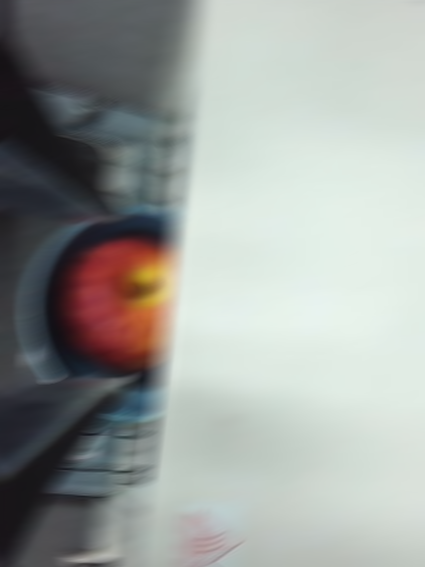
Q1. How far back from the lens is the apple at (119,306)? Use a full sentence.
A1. From the lens, the apple at (119,306) is about 0.282 m away.

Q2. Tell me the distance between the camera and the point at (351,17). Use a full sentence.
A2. The distance from the camera to the point at (351,17) is 0.296 m.

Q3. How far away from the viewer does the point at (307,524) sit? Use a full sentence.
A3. The range from the camera to the point at (307,524) is 0.212 m.

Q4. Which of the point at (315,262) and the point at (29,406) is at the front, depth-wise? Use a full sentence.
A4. Of the point at (315,262) and the point at (29,406), the lower depth value goes to the point at (29,406).

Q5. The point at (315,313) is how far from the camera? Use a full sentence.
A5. In this image, the depth of the point at (315,313) is roughly 0.241 m.

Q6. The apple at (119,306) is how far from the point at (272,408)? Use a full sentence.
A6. The Euclidean distance from the point at (272,408) to the apple at (119,306) measures 0.101 m.

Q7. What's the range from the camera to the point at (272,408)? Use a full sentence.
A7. The range from the camera to the point at (272,408) is 0.223 m.

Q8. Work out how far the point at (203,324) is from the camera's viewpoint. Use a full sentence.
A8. Seen from the camera, the point at (203,324) lies at a depth of 0.227 m.

